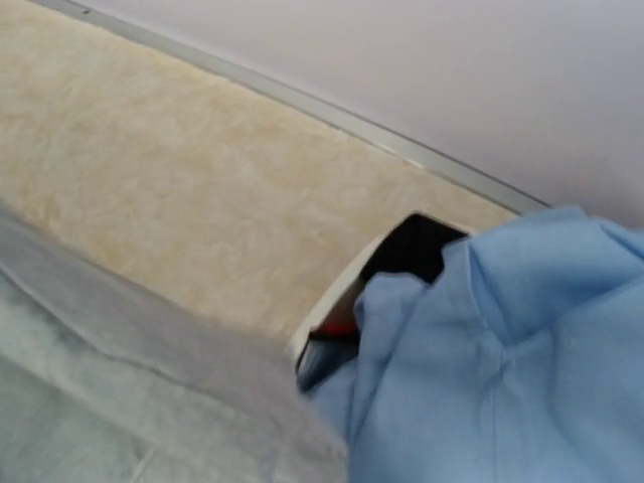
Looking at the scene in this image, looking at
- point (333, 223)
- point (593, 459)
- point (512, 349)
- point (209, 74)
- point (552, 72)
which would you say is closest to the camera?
point (593, 459)

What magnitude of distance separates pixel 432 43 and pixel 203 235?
0.229 meters

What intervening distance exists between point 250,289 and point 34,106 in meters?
0.298

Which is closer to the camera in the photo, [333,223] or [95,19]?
[333,223]

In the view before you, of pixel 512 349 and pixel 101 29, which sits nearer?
pixel 512 349

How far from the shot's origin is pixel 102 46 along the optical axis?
50.2cm

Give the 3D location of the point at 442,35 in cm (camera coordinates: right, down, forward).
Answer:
(9.2, -15.2, 35.7)

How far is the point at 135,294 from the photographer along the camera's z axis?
1.212 ft

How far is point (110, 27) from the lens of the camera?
0.524 meters

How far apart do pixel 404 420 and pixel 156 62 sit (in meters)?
0.424

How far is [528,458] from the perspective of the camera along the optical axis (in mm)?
193

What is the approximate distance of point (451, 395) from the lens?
21.8cm

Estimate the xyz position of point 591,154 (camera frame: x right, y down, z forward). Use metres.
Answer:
(0.212, -0.068, 0.366)

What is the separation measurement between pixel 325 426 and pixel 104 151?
317 millimetres

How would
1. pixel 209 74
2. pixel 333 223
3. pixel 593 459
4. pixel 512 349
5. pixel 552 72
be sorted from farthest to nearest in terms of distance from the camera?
1. pixel 209 74
2. pixel 333 223
3. pixel 552 72
4. pixel 512 349
5. pixel 593 459

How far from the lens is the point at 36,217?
0.400 m

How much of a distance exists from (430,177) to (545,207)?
0.350 ft

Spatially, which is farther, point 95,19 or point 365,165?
point 95,19

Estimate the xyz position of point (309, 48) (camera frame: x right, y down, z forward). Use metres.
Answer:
(-0.007, -0.171, 0.439)

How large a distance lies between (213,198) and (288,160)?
72mm

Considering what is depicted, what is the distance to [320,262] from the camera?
389mm

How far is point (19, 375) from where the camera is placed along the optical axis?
318 millimetres

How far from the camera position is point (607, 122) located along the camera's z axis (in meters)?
0.337
